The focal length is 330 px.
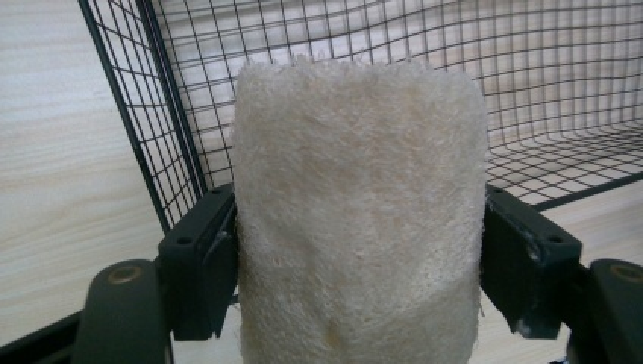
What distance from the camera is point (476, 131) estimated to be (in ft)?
0.238

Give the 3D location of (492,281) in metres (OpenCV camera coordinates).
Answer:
(0.043, 0.025, 0.082)

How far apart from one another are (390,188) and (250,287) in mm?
40

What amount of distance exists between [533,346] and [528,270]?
30.6 cm

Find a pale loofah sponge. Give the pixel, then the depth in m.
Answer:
[357,220], 0.069 m

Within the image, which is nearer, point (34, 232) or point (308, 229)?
point (308, 229)

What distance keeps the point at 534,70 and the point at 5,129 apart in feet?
1.096

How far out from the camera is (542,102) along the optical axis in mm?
247

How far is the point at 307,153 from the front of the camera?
68 millimetres

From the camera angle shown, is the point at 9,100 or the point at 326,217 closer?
the point at 326,217

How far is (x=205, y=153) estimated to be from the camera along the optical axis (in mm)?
198

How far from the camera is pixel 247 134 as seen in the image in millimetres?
72

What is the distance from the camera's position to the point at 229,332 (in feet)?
0.750

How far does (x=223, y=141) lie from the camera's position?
199 millimetres

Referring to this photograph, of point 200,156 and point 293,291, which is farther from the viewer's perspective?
point 200,156

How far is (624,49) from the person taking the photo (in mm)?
254

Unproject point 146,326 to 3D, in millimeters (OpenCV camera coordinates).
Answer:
(-28, 23, 52)

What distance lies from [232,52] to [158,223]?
0.112m
